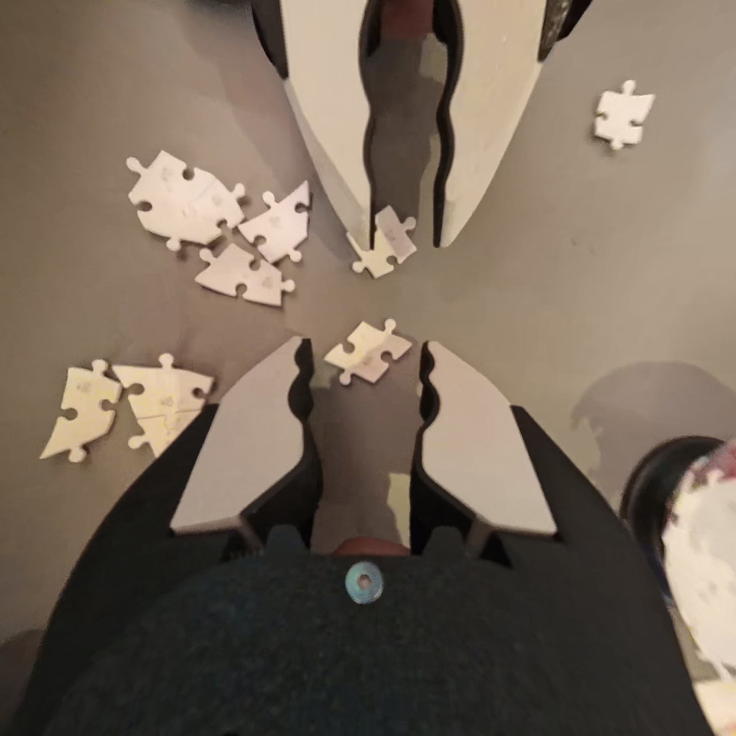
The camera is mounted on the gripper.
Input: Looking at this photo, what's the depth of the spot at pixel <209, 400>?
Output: 14.6cm
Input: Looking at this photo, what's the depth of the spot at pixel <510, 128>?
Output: 9.6cm
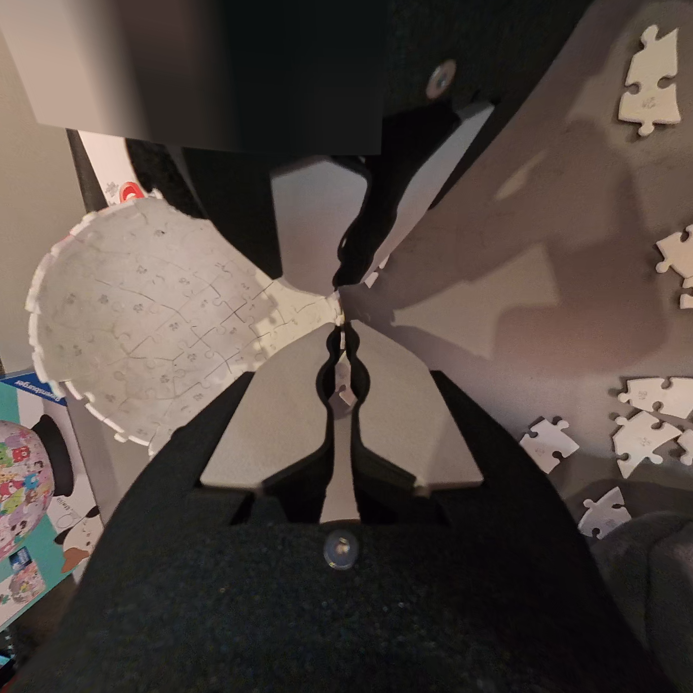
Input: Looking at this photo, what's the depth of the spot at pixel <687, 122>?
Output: 14.5cm
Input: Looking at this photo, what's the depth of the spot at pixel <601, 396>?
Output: 17.8cm
